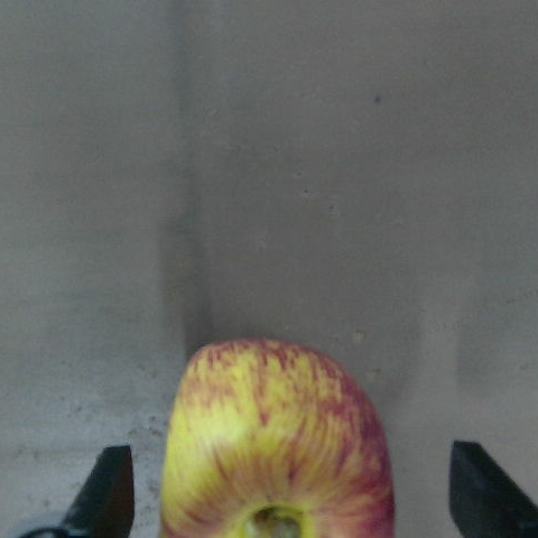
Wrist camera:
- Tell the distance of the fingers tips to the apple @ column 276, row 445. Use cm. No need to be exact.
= 6
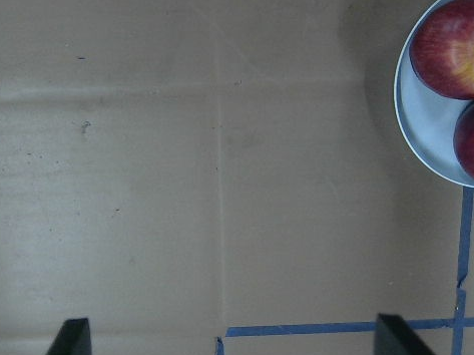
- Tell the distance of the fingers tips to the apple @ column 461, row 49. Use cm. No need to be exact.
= 30
